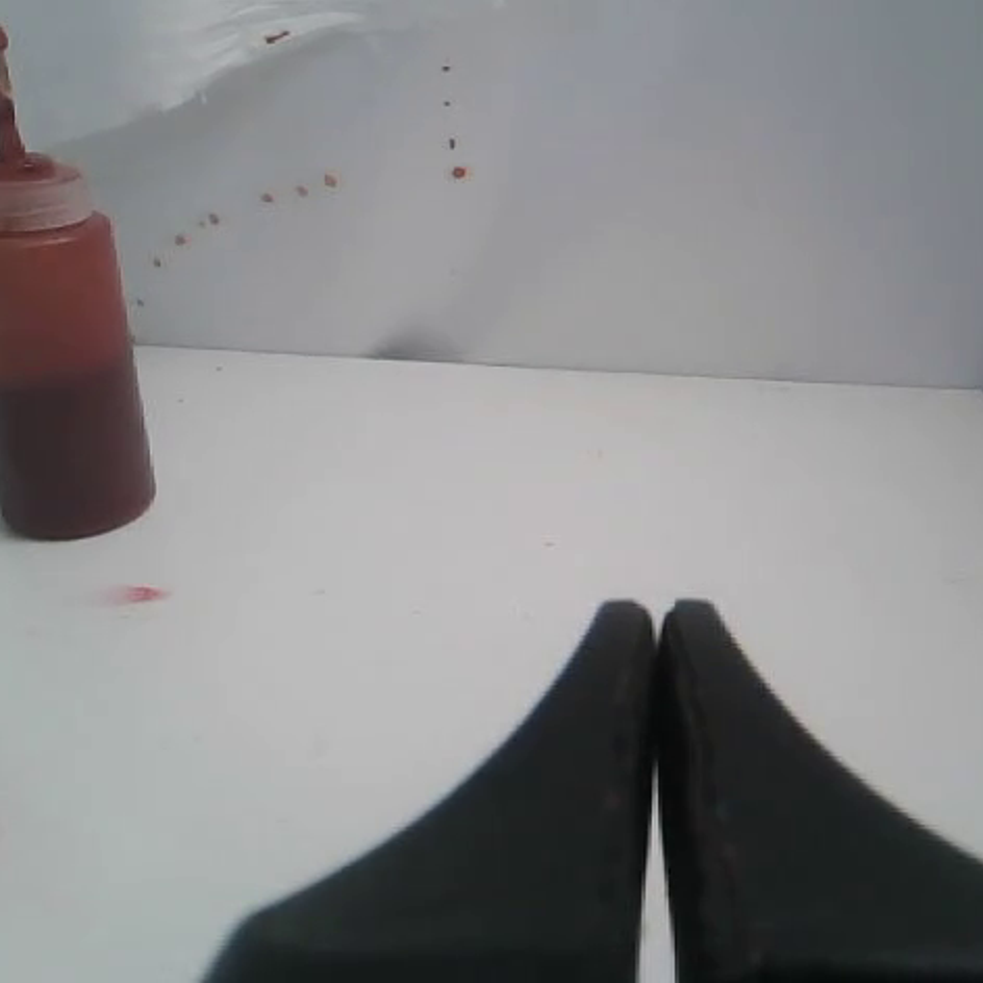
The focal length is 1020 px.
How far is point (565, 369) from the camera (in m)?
0.743
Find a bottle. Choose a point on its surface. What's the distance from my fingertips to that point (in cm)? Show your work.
Where the fingertips would meet: at (653, 731), depth ~ 12.0 cm
Bottle: at (53, 348), depth ~ 46.7 cm
Forward = object depth - fingertip depth = 46.7 - 12.0 = 34.7 cm
Right of the fingertips ~ -26.6 cm
Down from the fingertips ~ -7.6 cm
Straight-line distance = sqrt(forward**2 + right**2 + down**2) = sqrt(34.7**2 + (-26.6)**2 + (-7.6)**2) = 44.4 cm
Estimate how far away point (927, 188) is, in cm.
67.2
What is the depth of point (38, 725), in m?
0.394
